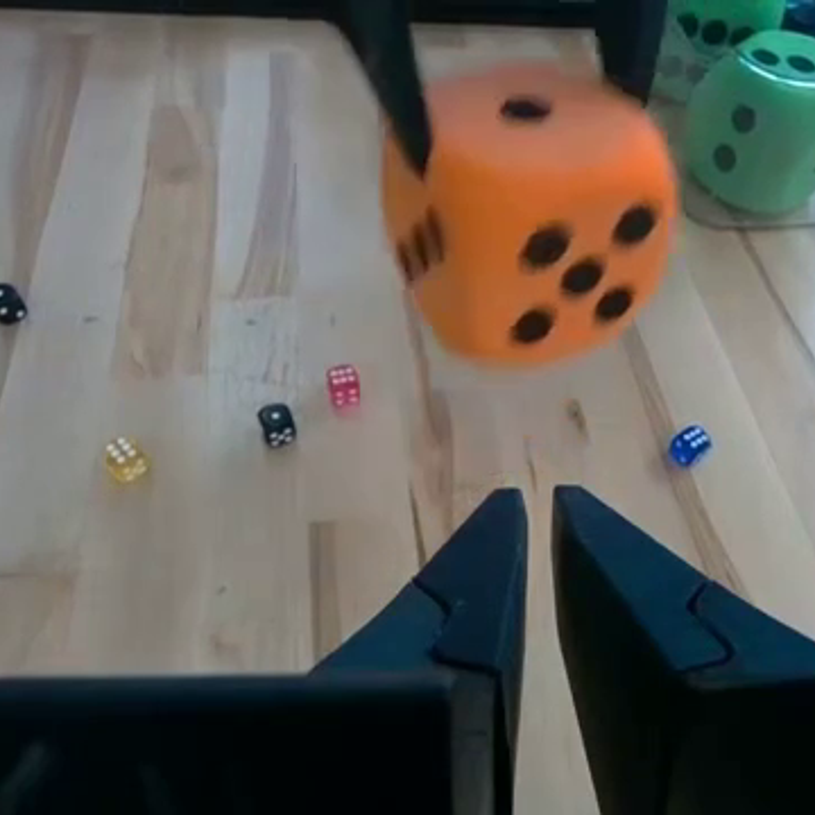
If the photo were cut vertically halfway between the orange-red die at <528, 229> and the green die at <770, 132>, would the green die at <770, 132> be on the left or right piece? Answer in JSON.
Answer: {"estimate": "right"}
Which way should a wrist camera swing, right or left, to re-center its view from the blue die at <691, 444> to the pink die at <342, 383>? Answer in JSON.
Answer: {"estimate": "left"}
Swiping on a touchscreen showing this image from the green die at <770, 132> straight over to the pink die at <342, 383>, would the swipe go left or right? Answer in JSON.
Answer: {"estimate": "left"}
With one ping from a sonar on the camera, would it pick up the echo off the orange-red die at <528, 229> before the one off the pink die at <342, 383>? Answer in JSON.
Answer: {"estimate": "yes"}
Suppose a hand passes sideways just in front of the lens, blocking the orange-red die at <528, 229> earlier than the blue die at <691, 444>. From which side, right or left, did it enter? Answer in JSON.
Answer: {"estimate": "left"}
